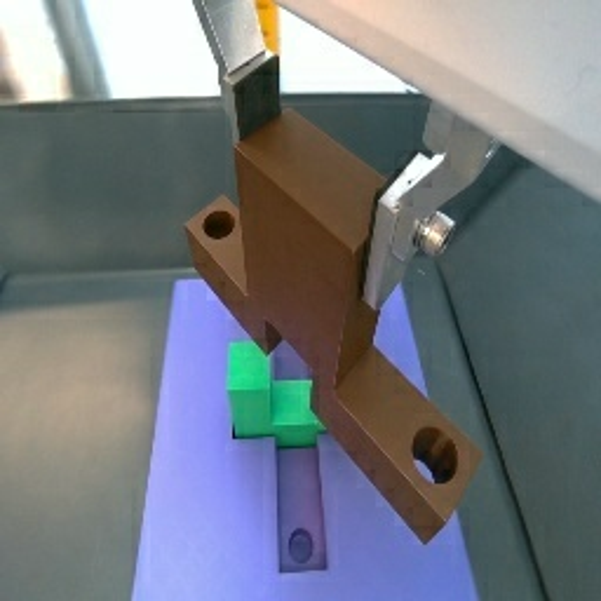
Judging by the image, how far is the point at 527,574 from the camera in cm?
29.7

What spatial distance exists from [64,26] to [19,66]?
5.3cm

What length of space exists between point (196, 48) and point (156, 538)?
39.2cm

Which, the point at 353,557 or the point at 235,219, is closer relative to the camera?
the point at 235,219

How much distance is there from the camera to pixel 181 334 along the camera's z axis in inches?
13.31

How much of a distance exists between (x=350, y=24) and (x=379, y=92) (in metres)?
0.325

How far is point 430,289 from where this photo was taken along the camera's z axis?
1.448 feet

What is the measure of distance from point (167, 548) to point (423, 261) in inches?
14.49

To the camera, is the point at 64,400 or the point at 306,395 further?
the point at 64,400

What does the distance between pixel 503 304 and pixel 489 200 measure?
10.4 centimetres

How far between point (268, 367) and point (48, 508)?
22.4 centimetres

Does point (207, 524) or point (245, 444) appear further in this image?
point (245, 444)

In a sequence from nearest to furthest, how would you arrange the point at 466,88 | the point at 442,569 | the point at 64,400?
1. the point at 466,88
2. the point at 442,569
3. the point at 64,400

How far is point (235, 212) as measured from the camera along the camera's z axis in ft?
0.744

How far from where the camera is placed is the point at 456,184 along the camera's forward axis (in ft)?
0.322

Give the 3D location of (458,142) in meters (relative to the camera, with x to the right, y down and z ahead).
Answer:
(0.042, -0.030, 0.092)

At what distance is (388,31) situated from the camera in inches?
2.95

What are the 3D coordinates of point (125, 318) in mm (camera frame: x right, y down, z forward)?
(-190, 15, 412)

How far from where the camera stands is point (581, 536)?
278mm

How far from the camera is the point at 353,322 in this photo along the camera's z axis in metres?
0.144

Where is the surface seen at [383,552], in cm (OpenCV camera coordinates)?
(6.3, 13.2, 25.3)

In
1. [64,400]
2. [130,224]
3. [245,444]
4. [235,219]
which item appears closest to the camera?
[235,219]

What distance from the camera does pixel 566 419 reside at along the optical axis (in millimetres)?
306
